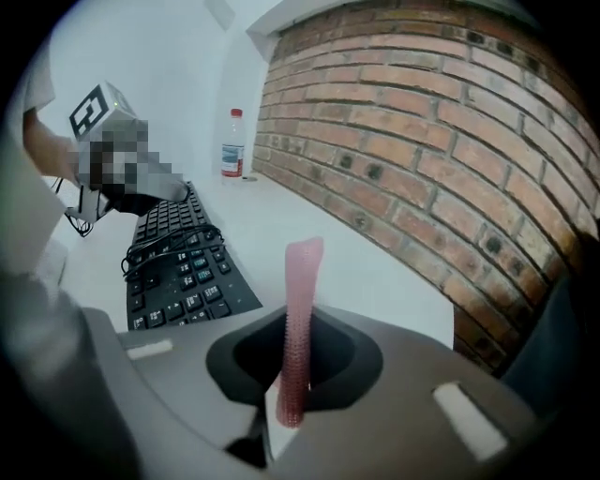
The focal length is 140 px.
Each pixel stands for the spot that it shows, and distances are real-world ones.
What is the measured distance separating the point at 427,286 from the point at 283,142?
0.601 metres

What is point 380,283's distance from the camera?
21.7 cm

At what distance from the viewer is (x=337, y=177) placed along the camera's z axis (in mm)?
354

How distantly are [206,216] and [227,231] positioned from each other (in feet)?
0.146

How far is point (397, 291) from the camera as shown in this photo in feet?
0.685

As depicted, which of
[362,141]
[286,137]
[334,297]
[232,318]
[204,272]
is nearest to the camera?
[232,318]

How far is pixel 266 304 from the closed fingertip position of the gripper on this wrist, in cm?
6.1

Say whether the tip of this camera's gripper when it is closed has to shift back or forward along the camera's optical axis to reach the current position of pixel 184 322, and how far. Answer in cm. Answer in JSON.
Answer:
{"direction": "back", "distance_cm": 2.1}

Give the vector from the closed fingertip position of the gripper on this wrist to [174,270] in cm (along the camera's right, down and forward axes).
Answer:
(-13.0, -1.4, 1.5)

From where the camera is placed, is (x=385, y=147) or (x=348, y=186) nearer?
(x=385, y=147)

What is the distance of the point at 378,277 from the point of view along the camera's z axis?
0.229 metres

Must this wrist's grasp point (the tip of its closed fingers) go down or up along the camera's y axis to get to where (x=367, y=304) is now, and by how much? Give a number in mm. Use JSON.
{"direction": "down", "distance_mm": 47}

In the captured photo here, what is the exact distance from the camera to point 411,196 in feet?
0.789

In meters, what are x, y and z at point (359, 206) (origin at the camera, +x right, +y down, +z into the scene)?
(0.145, -0.068, 0.331)

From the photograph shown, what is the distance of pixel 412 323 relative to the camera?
15.7cm

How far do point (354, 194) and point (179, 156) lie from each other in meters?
0.709

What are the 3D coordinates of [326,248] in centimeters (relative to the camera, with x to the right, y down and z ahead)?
(4.9, 2.7, 26.3)

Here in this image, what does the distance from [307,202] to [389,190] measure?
0.236 metres

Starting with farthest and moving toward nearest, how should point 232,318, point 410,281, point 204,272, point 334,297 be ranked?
point 410,281, point 334,297, point 204,272, point 232,318

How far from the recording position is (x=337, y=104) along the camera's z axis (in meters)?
0.286

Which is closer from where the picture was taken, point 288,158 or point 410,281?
point 410,281

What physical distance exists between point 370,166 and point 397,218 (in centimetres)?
13.2

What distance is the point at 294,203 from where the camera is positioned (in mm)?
402

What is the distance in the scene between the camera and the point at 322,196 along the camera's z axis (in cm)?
40.6

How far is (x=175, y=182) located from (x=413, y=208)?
1.295ft

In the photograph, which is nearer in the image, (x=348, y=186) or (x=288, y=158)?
(x=348, y=186)

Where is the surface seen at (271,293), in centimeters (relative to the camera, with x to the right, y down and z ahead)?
(-3.6, 7.3, 16.4)
